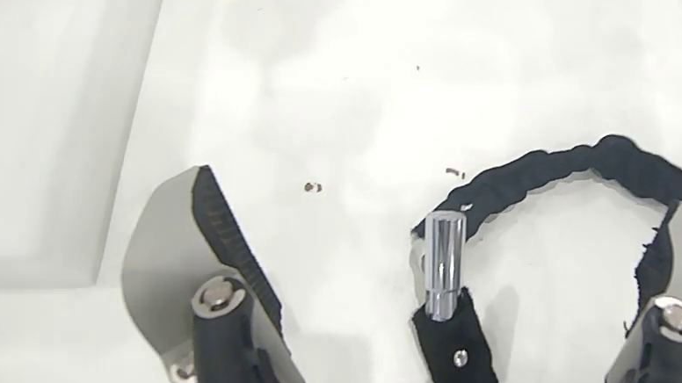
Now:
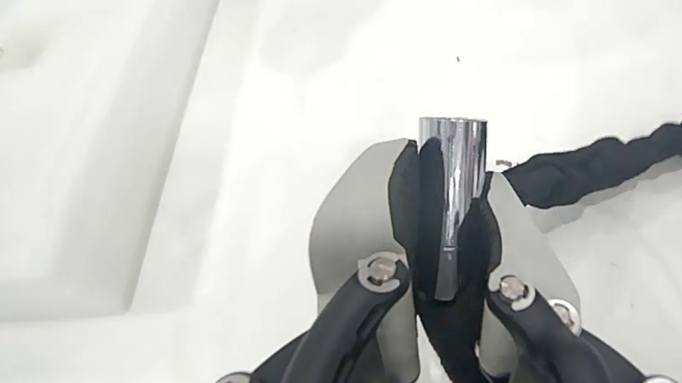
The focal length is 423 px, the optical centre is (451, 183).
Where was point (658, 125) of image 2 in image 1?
[577, 144]
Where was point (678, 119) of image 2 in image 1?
[592, 143]
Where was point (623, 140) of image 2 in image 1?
[548, 152]
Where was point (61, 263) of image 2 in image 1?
[41, 238]
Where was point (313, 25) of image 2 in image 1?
[277, 7]
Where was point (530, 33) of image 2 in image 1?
[481, 51]
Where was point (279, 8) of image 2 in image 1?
out of view
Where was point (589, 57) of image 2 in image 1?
[527, 81]
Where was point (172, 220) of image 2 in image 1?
[136, 194]
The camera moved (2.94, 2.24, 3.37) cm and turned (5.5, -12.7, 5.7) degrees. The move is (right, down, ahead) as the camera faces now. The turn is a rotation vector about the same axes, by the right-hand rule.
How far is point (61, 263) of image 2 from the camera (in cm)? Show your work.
Same point in image 1: (41, 238)
Lens distortion: too large to triangulate
Depth by eye ≈ 15.7 cm
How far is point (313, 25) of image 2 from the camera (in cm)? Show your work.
Same point in image 1: (277, 7)
Lens distortion: small
Corrected for the turn = (277, 7) rotated by (-5.5, 12.7, -5.7) degrees = (370, 74)
Disparity in x = 370 - 313 = 57 px
Pixels from centre = 370 - 451 = -81 px
Depth = (focal length · move right - pixels from centre · move ahead) / disparity = (423 · 2.94 - (-81) · 3.37) / 57 = (1243.62 - (-272.97)) / 57 = 1516.59 / 57 = 26.6 cm
